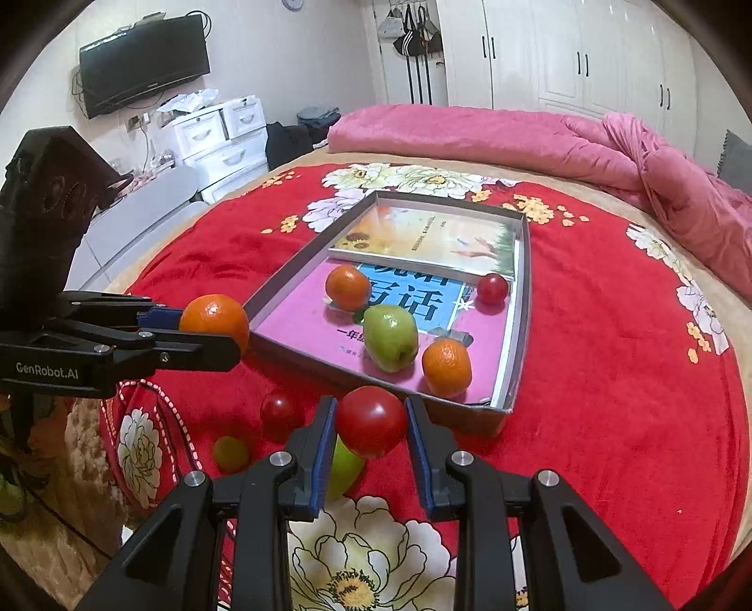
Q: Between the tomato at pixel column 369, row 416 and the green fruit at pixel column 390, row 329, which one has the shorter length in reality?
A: the tomato
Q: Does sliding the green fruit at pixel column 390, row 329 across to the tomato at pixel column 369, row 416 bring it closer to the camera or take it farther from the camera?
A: closer
